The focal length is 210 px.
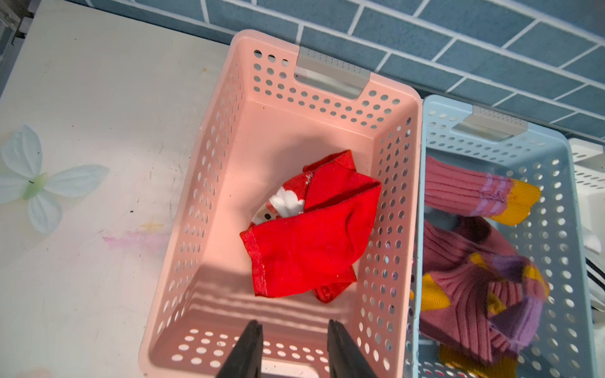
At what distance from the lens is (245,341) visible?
0.246 ft

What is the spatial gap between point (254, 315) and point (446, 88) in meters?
0.41

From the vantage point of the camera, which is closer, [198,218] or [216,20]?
[198,218]

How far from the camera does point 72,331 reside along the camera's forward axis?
213 mm

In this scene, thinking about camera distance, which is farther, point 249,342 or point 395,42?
point 395,42

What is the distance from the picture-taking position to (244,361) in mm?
65

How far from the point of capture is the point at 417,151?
8.77 inches

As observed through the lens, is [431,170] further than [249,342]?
Yes

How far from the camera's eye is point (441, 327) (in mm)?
250

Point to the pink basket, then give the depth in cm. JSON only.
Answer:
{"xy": [226, 108], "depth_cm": 22.3}

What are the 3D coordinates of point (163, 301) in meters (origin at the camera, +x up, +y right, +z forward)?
(-0.071, -0.102, 0.162)

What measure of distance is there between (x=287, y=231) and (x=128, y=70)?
28.1cm

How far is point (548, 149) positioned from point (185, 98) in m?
0.48

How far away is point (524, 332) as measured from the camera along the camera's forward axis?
7.09 inches

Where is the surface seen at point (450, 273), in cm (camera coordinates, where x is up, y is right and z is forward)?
(-7.8, 18.0, 24.7)

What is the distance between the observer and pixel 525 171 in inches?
11.83

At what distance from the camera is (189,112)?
0.896 ft

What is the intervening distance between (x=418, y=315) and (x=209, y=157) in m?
0.24
